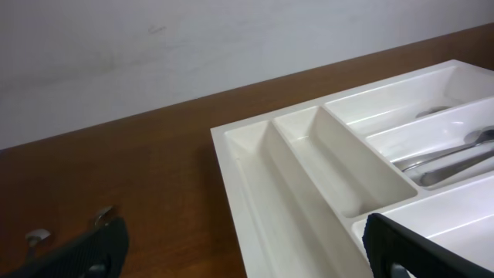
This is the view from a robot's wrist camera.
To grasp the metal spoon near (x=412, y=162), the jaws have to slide right.
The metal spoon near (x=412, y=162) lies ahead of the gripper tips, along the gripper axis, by 20.2 cm.
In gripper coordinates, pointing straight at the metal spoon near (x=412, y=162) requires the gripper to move down.
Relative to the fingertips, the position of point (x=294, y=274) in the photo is lower.
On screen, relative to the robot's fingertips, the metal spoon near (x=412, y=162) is higher.
